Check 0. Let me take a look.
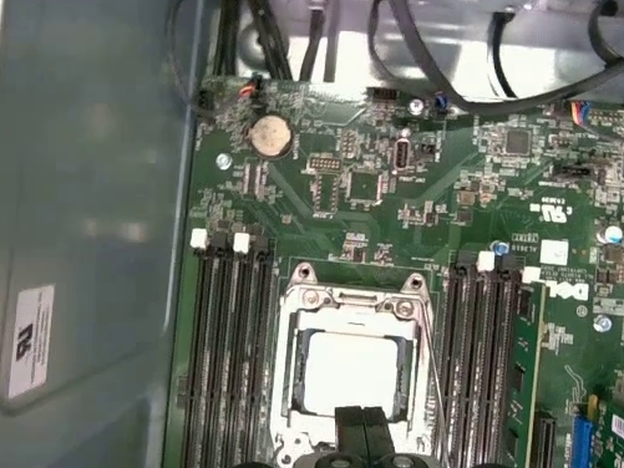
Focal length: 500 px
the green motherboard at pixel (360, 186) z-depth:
247mm
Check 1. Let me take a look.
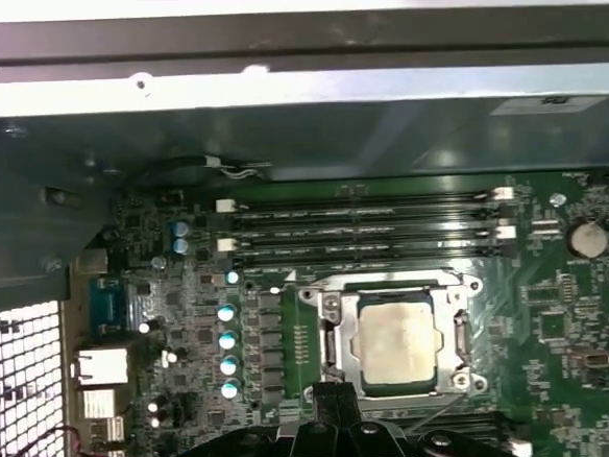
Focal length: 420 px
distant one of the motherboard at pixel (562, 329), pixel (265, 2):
The motherboard at pixel (562, 329)
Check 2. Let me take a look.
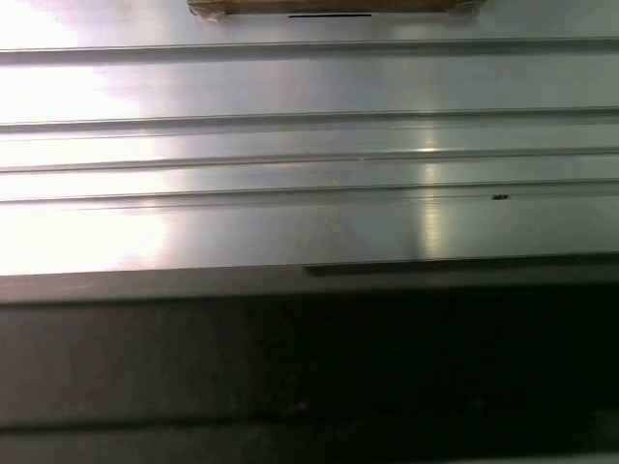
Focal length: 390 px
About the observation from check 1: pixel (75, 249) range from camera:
171mm
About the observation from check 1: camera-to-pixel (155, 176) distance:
199mm
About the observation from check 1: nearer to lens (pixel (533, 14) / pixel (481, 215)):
Pixel (533, 14)
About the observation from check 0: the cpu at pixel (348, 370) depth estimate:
238mm
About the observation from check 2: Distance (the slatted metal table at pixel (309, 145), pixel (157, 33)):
101mm
